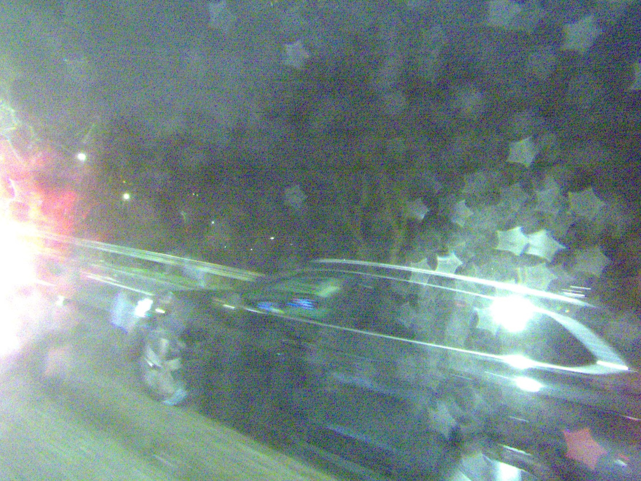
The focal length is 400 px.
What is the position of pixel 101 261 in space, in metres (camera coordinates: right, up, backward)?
(-8.30, -0.78, -15.09)

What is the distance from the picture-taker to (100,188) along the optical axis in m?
31.1

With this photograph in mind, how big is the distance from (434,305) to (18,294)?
796 cm

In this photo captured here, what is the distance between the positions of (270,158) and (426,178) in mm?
8072

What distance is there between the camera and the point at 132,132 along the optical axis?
109 ft

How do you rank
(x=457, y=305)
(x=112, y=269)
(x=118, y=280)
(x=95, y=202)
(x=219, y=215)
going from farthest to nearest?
(x=95, y=202) > (x=219, y=215) > (x=112, y=269) > (x=118, y=280) > (x=457, y=305)

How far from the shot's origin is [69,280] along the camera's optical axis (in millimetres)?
9910

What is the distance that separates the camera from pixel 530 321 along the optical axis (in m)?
2.26

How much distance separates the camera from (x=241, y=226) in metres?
19.8

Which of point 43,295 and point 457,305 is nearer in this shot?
point 457,305

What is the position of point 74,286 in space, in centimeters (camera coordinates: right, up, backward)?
(-578, -104, -937)

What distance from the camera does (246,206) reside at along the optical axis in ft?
63.5

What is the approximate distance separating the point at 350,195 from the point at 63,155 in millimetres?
25203

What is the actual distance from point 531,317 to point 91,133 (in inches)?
1727

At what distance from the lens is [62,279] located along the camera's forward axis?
10184mm

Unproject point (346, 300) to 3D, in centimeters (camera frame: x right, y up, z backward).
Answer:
(20, -46, -310)

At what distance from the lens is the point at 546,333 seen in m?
2.29

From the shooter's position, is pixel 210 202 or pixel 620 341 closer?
pixel 620 341

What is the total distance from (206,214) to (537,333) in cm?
1793

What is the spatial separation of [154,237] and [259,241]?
21.9 feet

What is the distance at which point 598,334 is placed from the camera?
2058 mm

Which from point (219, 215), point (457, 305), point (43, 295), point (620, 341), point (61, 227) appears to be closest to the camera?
point (620, 341)

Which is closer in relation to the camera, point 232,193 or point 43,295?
point 43,295
